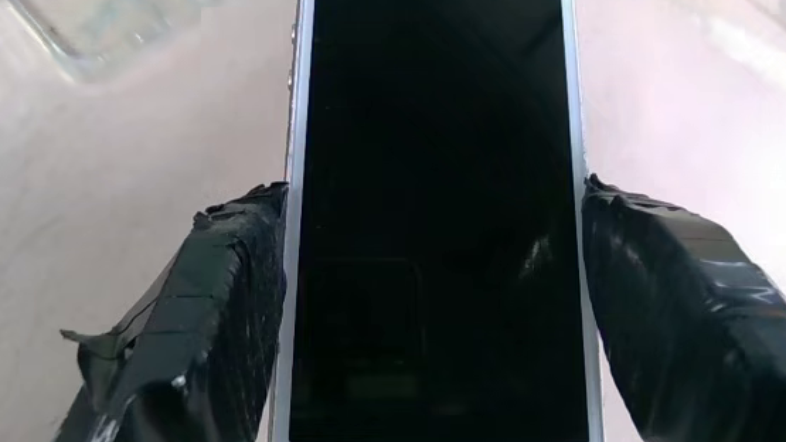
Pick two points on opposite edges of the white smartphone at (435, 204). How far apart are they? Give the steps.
Real span ≈ 5.3 cm
Edges: (288, 204), (581, 204)
Apparent span = 581 − 288 = 293 px
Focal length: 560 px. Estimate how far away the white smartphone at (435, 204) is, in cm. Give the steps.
Distance from the camera = focal length × real span ÷ apparent span = 560 × 5.3 ÷ 293 = 10.1 cm
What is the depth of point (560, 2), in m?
0.116
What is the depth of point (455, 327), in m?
0.093
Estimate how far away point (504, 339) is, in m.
0.093
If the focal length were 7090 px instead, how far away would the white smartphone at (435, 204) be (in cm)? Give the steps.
Distance from the camera = focal length × real span ÷ apparent span = 7090 × 5.3 ÷ 293 = 128.2 cm
